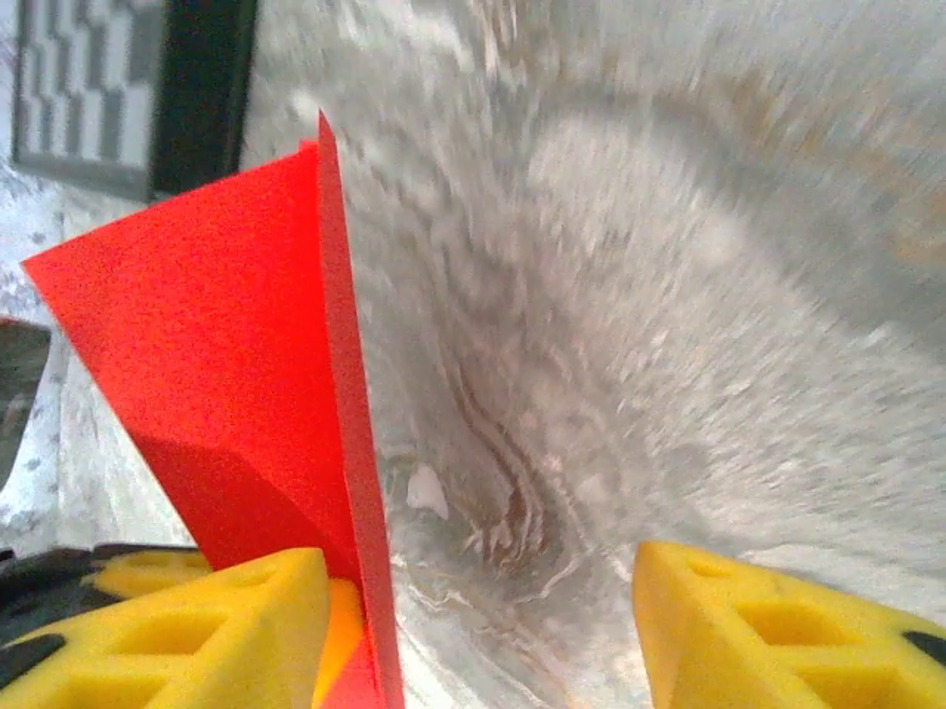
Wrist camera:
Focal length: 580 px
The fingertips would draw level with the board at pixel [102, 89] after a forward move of 30 centimeters.
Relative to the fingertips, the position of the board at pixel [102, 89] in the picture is higher.
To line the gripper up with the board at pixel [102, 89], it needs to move 22 centimeters to the left.
